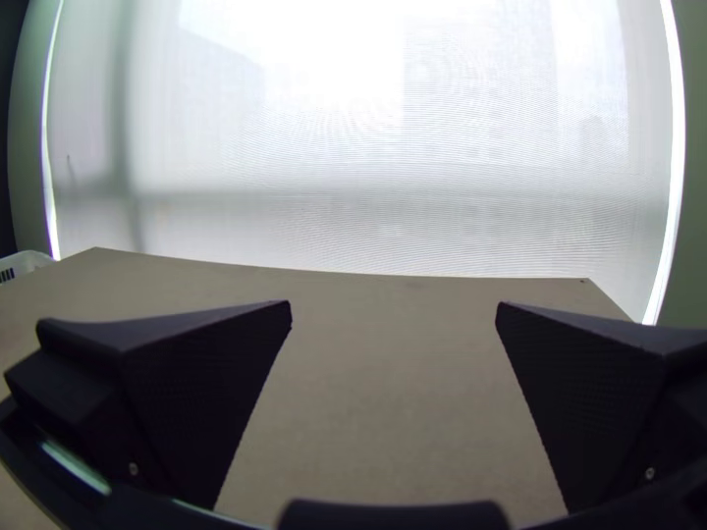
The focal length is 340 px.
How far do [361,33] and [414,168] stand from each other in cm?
28.2

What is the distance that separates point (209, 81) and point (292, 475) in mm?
735

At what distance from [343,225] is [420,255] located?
0.162 metres

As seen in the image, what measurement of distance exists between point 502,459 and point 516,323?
17.4cm

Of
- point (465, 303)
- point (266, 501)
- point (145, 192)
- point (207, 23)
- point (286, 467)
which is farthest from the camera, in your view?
point (145, 192)

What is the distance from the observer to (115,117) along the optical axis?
0.701 metres

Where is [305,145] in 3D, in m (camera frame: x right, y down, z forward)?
(-0.096, -0.228, 0.621)

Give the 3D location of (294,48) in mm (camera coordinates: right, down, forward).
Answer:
(-130, -417, 557)

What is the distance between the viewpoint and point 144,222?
0.779m

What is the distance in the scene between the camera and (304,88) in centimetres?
58.2

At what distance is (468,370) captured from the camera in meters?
0.309

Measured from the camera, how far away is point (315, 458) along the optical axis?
22.0 centimetres

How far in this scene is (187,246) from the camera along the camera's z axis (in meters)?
0.767

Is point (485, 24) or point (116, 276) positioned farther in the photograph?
point (116, 276)

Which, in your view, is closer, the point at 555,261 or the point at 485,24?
the point at 485,24

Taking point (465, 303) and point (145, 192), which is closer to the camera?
point (465, 303)

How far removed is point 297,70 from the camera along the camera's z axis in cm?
57.2

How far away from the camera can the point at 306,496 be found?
0.612 ft

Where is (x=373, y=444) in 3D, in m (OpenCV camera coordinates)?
(0.011, 0.138, 0.233)

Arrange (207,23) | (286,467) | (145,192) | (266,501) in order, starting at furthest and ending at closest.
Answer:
(145,192) → (207,23) → (286,467) → (266,501)

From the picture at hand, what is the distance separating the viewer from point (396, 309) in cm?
44.8

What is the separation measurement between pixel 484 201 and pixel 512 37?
324mm

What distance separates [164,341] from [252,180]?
26.16 inches
